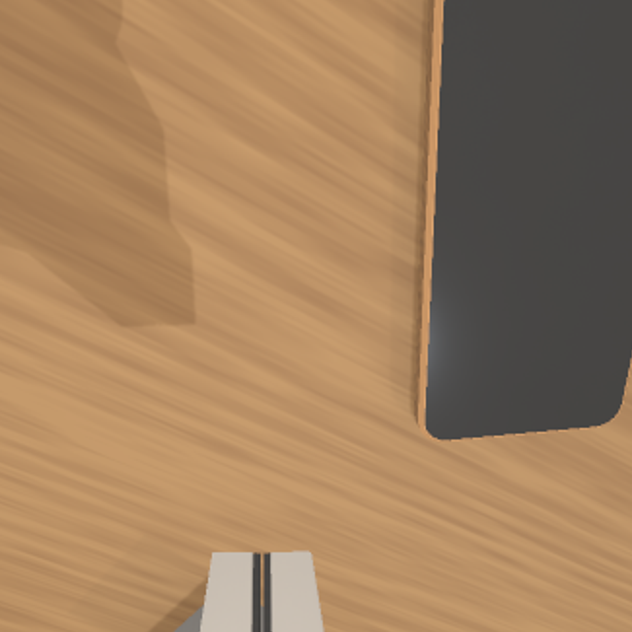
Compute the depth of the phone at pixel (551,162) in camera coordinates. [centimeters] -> 18.6 centimeters.
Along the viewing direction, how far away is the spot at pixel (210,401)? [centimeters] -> 21.1 centimeters.
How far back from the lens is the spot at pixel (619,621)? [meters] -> 0.276 meters.
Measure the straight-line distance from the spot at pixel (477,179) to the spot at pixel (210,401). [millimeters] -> 110 millimeters.
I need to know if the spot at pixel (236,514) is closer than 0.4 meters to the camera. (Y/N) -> Y.
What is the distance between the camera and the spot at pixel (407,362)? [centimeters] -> 21.4 centimeters.
